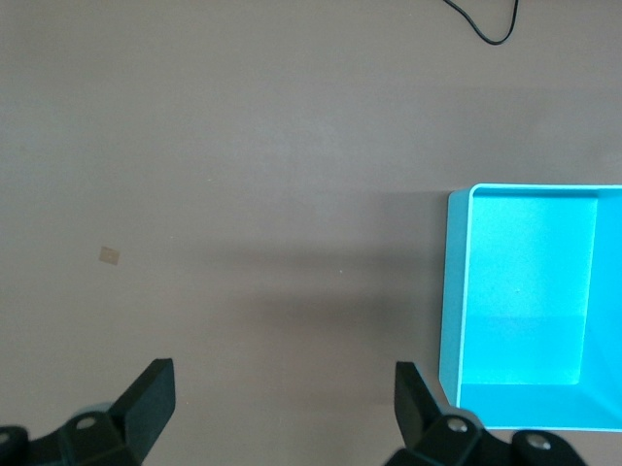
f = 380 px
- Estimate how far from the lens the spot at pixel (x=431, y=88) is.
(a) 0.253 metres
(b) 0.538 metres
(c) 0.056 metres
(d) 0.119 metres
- b
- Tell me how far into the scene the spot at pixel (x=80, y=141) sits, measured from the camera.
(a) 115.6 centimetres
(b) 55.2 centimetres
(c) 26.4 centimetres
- b
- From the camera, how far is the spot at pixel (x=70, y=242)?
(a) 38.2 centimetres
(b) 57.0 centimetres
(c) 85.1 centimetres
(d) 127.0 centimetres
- b
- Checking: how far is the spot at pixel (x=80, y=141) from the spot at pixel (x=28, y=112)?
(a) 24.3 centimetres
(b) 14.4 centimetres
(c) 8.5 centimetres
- c
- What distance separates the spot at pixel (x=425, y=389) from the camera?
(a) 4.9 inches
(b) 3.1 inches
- a
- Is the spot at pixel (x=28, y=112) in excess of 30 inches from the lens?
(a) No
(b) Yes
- a
